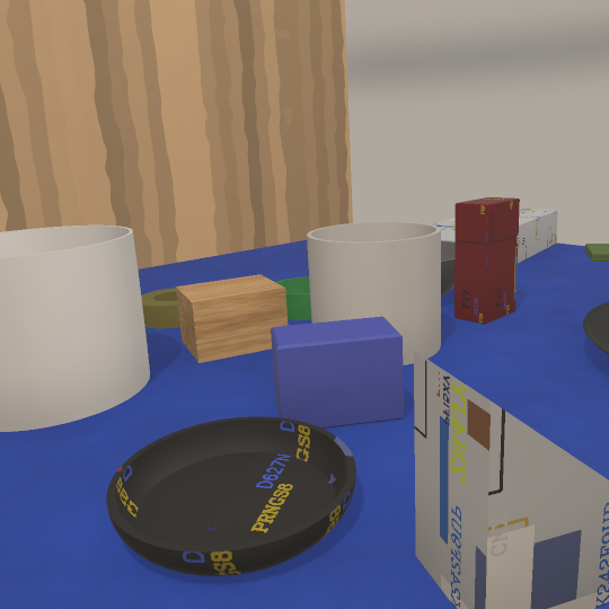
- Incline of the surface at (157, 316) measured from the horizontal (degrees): 90
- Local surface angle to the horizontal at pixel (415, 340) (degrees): 90
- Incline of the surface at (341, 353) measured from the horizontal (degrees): 90
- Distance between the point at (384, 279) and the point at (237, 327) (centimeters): 11.1
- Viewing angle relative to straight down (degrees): 75
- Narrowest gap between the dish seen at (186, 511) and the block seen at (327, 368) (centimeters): 1.3
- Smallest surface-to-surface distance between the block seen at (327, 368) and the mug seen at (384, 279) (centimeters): 4.0
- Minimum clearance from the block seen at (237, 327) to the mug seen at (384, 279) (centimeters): 1.8
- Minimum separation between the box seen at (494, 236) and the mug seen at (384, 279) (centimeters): 4.0
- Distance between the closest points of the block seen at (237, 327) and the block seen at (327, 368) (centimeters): 9.2
